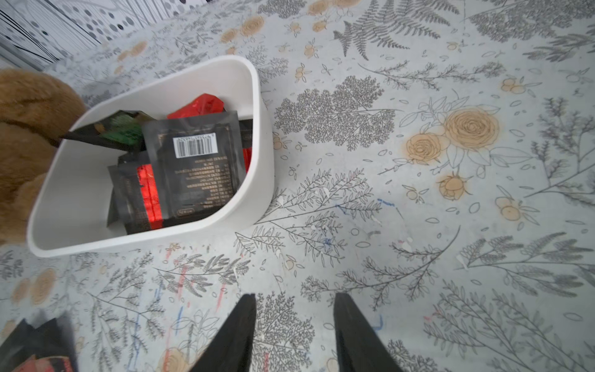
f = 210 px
In the gripper's forward direction, the gap from the tips to the box @ <262, 135> measures 0.10 metres.
For the arm to point straight at the box @ <262, 135>, its up/down shift in the gripper's own frame is 0.05 metres up.
The lateral move that lines the hand up with the box @ <262, 135> is 0.03 metres to the left.
